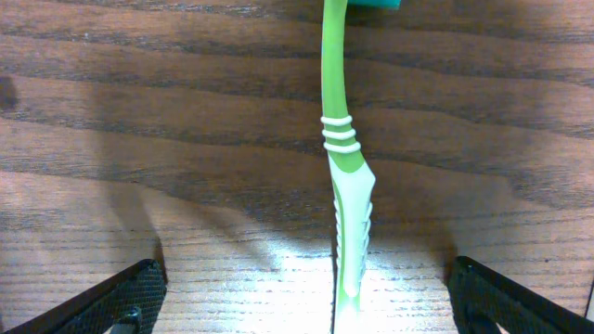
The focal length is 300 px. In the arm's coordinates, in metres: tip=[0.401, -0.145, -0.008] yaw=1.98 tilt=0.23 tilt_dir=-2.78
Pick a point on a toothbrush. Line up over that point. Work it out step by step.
Toothbrush: at (348, 204)
Going straight down, the gripper lands at: (296, 272)
Offset right in the image ≈ 0.014 m
Offset up in the image ≈ 0.025 m
Image right, in the arm's axes = (cos(yaw), sin(yaw)) = (cos(1.98), sin(1.98)) = (-0.398, 0.917)
Image up, in the arm's axes = (-sin(yaw), cos(yaw)) = (-0.917, -0.398)
Move = offset right · image right + offset up · image up = 0.014 · (-0.398, 0.917) + 0.025 · (-0.917, -0.398) = (-0.028, 0.003) m
Target = tip + move = (0.401, -0.145) + (-0.028, 0.003) = (0.373, -0.142) m
Length of the move = √((-0.028)² + 0.003²) = 0.028 m
Lined up before moving (within 0.02 m)? 0.028 ≥ 0.02, so no
